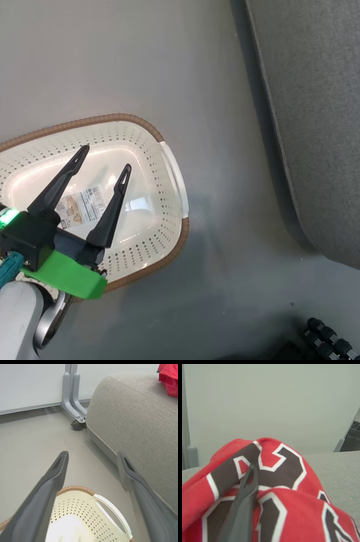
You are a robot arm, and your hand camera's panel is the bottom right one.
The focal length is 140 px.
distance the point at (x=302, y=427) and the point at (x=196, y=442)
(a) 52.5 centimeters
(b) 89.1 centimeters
a

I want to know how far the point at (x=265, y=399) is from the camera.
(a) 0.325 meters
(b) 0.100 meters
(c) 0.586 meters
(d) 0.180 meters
c

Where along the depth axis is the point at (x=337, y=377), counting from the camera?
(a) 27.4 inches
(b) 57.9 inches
a

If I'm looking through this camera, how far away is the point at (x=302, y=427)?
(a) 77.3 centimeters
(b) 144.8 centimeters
a

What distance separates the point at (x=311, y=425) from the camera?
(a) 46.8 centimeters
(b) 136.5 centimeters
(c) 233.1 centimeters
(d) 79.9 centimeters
d

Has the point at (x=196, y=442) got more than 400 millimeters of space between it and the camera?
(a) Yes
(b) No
a

